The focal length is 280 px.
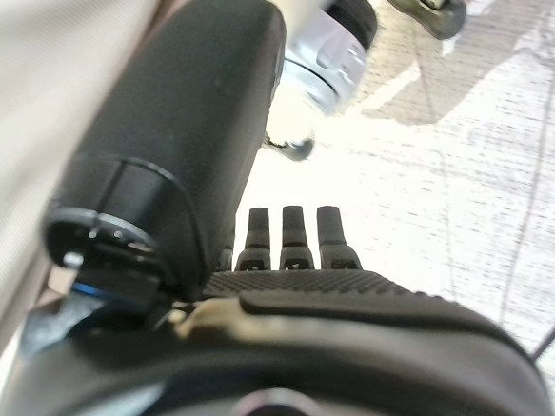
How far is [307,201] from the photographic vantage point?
1.747 ft

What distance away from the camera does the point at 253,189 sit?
1.816 feet

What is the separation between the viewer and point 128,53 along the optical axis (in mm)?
369

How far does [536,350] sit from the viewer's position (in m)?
0.473

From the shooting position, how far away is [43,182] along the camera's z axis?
331 millimetres

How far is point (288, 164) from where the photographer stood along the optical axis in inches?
21.33

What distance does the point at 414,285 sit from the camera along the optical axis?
50.4 cm

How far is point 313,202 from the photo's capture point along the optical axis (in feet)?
1.741
